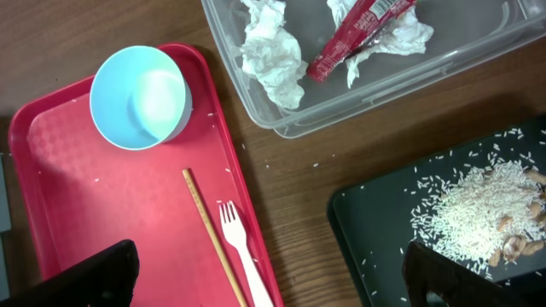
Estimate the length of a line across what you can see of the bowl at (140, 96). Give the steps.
Physical span: about 11.4 cm
Opposite edges: (115, 53), (160, 142)
Span in pixels = sqrt((160 - 115)^2 + (142 - 53)^2) = 100 px
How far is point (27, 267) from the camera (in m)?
0.377
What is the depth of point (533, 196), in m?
0.289
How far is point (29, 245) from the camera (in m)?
0.379
